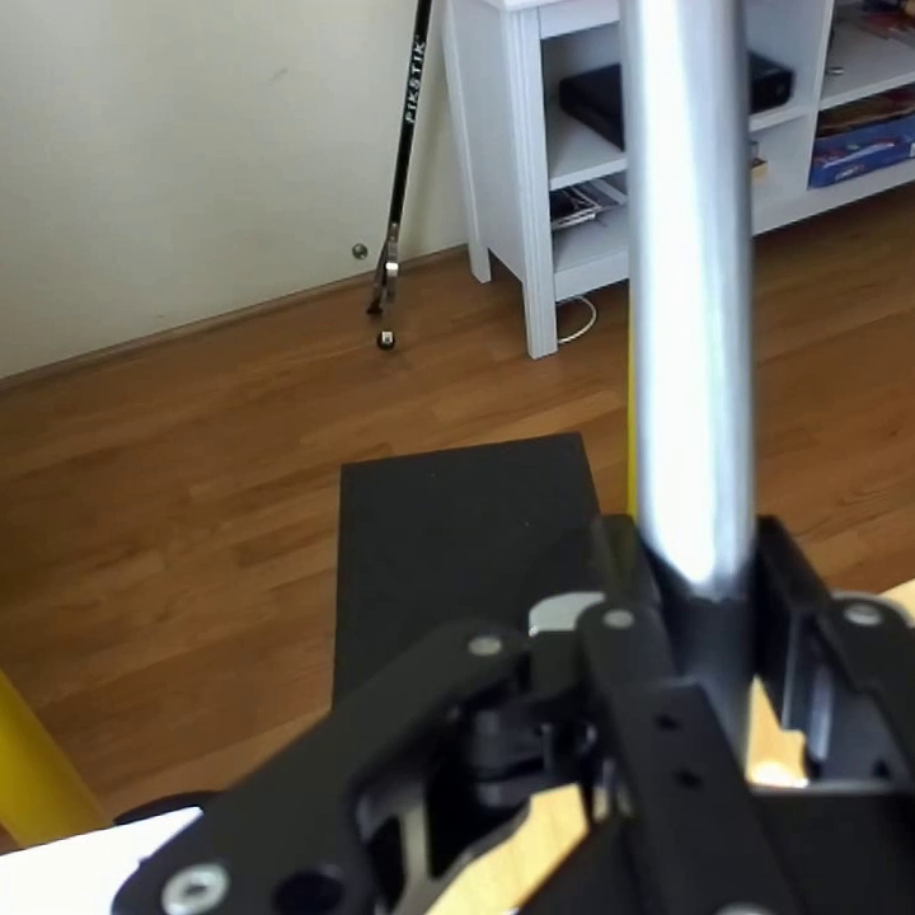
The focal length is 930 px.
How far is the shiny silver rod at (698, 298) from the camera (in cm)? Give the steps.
Real size ≈ 1.9 cm
Endpoints: (632, 301), (750, 297)
Size in pixels = √((750 - 632)² + (301 - 297)²) = 118 px
Distance from the camera = focal length × real size / size in pixels = 930 × 1.9 / 118 = 15.0 cm
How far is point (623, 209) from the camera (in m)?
1.738
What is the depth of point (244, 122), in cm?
164.3
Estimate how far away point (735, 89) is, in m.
0.142
